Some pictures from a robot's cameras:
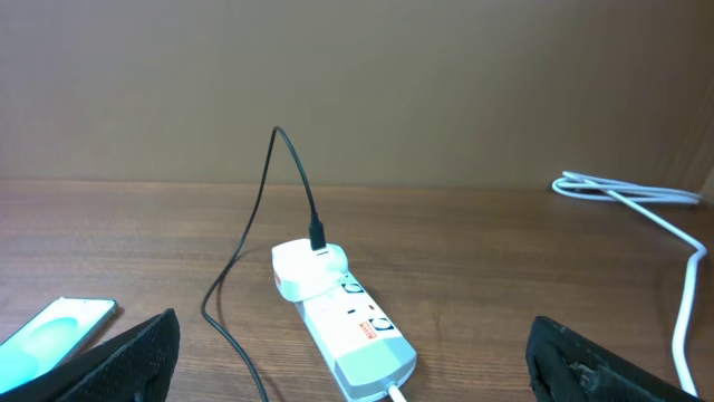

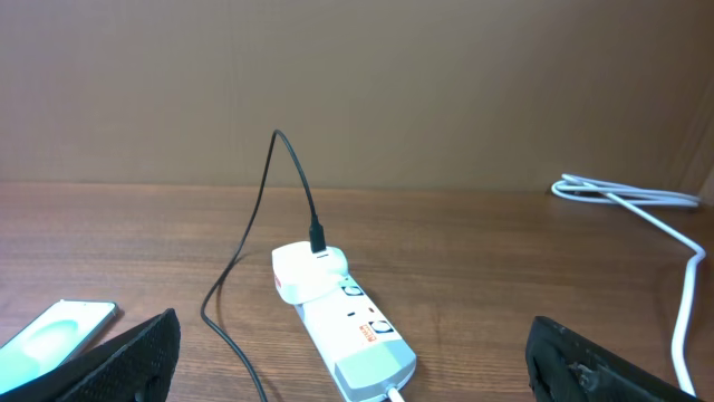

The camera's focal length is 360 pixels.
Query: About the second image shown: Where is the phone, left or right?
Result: left
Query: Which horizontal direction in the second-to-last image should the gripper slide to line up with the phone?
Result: left
